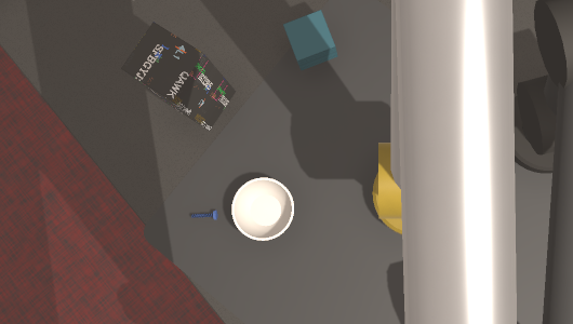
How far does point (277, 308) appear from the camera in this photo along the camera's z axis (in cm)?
105.6

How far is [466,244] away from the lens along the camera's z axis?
1.400 feet

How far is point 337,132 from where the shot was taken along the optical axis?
1076 millimetres

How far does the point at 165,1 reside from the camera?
1.130 m

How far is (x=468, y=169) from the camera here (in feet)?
1.379

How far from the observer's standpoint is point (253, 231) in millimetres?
1058

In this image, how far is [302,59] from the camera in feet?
3.427

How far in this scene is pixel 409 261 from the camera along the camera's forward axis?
1.475 feet

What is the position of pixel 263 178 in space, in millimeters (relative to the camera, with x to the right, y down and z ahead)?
(-29, 21, 1050)

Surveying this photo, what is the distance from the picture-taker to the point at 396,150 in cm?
75.3

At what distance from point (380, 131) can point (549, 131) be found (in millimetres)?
264

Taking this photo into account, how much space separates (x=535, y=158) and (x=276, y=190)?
33.1 cm

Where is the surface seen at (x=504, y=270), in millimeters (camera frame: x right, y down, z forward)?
(116, 58, 435)

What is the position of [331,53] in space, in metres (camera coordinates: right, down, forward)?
(0.058, -0.141, 1.063)

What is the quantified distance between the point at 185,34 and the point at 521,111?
466 millimetres
